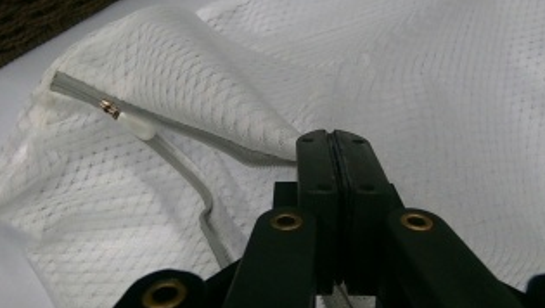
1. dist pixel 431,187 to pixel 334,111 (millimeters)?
I get 71 mm.
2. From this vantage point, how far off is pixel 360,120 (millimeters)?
It's roughly 222 mm from the lens.
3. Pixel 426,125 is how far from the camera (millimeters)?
It's about 218 mm away.
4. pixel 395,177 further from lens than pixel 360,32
No.
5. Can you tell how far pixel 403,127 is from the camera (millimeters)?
The depth is 218 mm.
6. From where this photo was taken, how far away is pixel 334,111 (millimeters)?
The depth is 225 mm.
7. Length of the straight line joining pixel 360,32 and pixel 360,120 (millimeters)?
About 71 mm apart.
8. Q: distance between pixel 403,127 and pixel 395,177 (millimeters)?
About 33 mm, straight-line.
